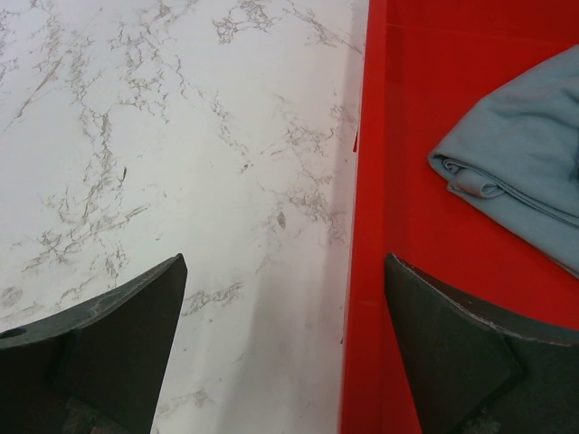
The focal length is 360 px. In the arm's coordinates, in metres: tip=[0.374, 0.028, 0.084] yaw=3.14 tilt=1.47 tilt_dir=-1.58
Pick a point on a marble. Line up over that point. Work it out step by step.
Marble: at (187, 127)
Spot straight below the gripper: (280, 324)
Offset right in the image ≈ -0.079 m
Offset up in the image ≈ 0.164 m
Image right, in the arm's axes = (cos(yaw), sin(yaw)) = (cos(3.14), sin(3.14)) = (-1.000, 0.002)
Image up, in the arm's axes = (-sin(yaw), cos(yaw)) = (-0.002, -1.000)
Move = offset right × image right + offset up × image up = -0.079 × (-1.000, 0.002) + 0.164 × (-0.002, -1.000) = (0.079, -0.164) m
New position = tip + move = (0.374, 0.028) + (0.079, -0.164) = (0.453, -0.136) m
Distance to move = √(0.079² + (-0.164)²) = 0.182 m
Lined up before moving (within 0.02 m)? 0.182 ≥ 0.02, so no
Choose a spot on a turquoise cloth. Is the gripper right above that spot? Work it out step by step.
Turquoise cloth: at (509, 157)
Spot straight below the gripper: (280, 324)
Offset right in the image ≈ 0.162 m
Offset up in the image ≈ 0.108 m
Image right, in the arm's axes = (cos(yaw), sin(yaw)) = (cos(3.14), sin(3.14)) = (-1.000, 0.002)
Image up, in the arm's axes = (-sin(yaw), cos(yaw)) = (-0.002, -1.000)
Move = offset right × image right + offset up × image up = 0.162 × (-1.000, 0.002) + 0.108 × (-0.002, -1.000) = (-0.162, -0.108) m
New position = tip + move = (0.374, 0.028) + (-0.162, -0.108) = (0.212, -0.080) m
Distance to move = √((-0.162)² + (-0.108)²) = 0.195 m
Lined up (within 0.02 m)? 0.195 ≥ 0.02, so no
